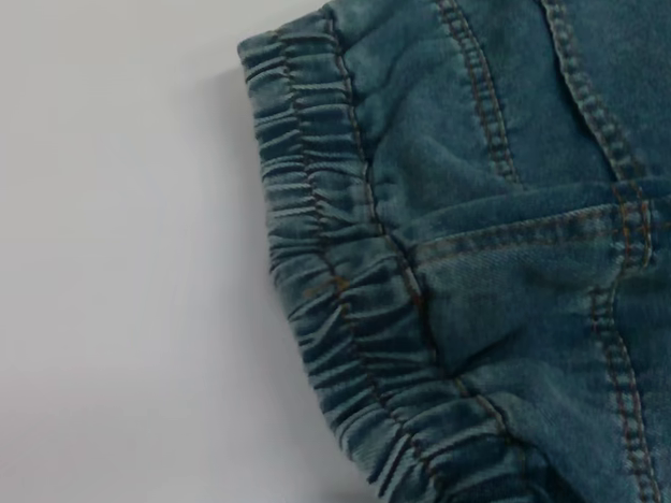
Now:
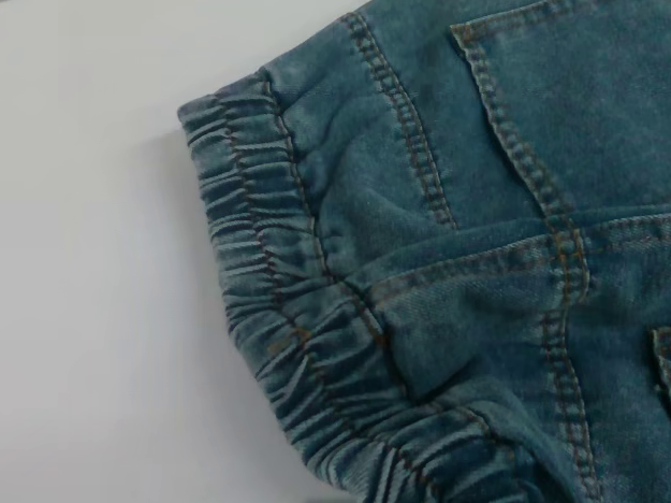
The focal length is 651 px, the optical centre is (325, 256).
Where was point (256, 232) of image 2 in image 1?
[306, 175]
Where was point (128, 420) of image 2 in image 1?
[173, 351]
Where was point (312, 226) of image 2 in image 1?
[365, 171]
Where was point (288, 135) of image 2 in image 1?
[347, 77]
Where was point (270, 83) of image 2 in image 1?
[333, 21]
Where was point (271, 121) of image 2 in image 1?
[331, 61]
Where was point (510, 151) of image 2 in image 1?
[581, 103]
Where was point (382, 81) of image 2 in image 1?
[451, 24]
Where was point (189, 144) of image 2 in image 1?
[247, 81]
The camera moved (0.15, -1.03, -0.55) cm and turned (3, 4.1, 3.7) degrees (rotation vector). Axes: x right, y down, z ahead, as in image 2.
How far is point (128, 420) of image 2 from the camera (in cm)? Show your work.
Same point in image 1: (173, 351)
Lens distortion: small
Without the rotation = (173, 351) rotated by (-3, -4.1, -3.7) degrees = (129, 400)
Disparity in y = 400 - 420 = -20 px
Pixels from centre = 400 - 256 = 144 px
Depth = (focal length * move down - pixels from centre * move ahead) / disparity = (651 * (-1.03) - 144 * (-0.55)) / (-20) = (-670.53 - (-79.2)) / (-20) = -591.33 / (-20) = 29.6 cm
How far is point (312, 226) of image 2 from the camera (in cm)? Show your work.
Same point in image 1: (365, 171)
Lens distortion: small
Without the rotation = (365, 171) rotated by (-3, -4.1, -3.7) degrees = (314, 205)
Disparity in y = 205 - 226 = -21 px
Pixels from centre = 205 - 256 = -51 px
Depth = (focal length * move down - pixels from centre * move ahead) / disparity = (651 * (-1.03) - (-51) * (-0.55)) / (-21) = (-670.53 - 28.05) / (-21) = -698.58 / (-21) = 33.3 cm
